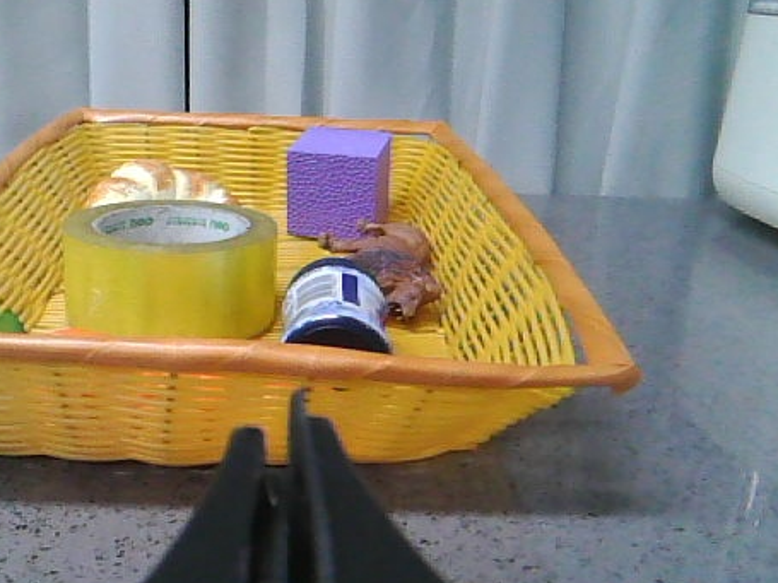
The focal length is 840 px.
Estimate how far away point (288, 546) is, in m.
0.095
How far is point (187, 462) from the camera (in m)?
0.310
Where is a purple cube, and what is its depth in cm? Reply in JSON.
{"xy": [339, 178], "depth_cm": 53.8}
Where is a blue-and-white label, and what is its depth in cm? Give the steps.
Position in the image: (335, 306)
Endpoints: (284, 301), (385, 301)
Size in the image = 385 - 284 = 101 px
Actual size ≈ 4.4 cm
Depth = focal length · actual size / size in the image = 840 · 4.4 / 101 = 36.6 cm
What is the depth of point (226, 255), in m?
0.396
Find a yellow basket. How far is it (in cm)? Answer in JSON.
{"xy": [187, 388], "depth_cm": 27.7}
